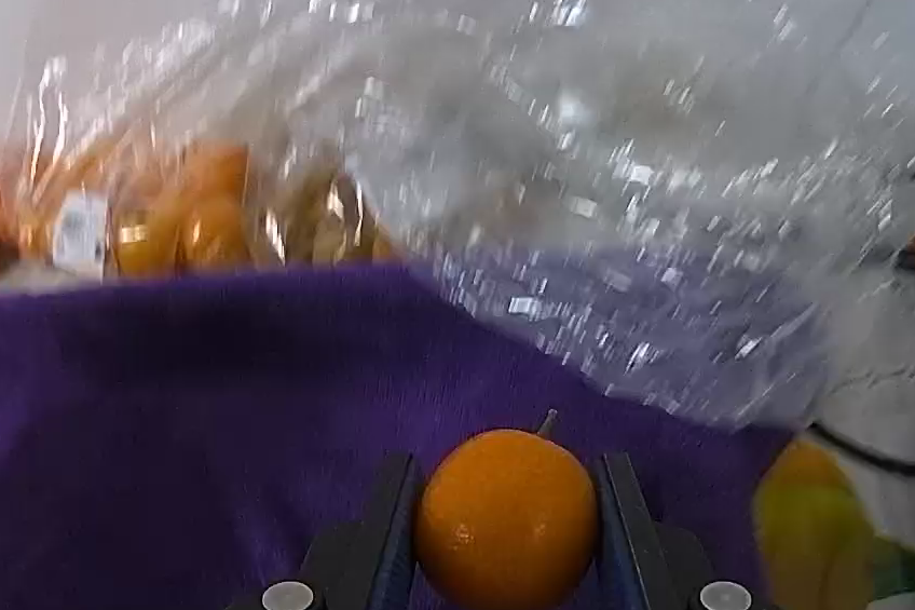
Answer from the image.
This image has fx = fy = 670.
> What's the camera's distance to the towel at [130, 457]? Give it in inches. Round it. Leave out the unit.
8
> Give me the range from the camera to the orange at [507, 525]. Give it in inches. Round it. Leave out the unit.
4
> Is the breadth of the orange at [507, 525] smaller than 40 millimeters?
yes
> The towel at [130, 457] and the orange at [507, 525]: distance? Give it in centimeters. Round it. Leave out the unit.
16
